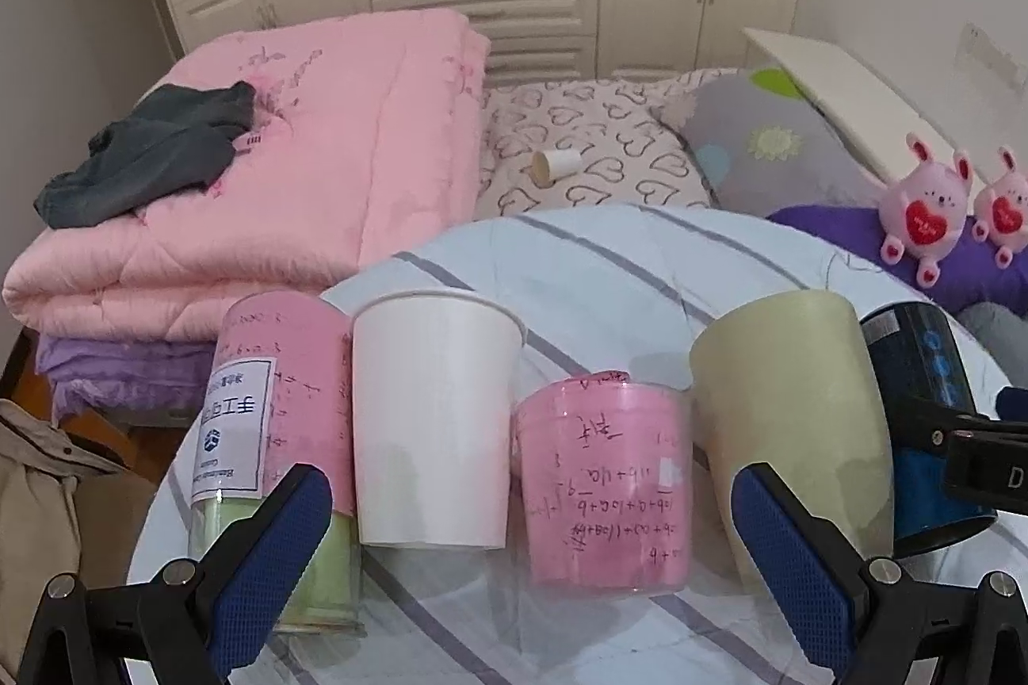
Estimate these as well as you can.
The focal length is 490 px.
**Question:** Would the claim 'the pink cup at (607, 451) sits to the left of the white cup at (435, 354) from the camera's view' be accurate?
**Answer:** no

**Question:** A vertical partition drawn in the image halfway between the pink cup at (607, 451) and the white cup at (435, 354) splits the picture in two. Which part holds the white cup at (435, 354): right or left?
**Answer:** left

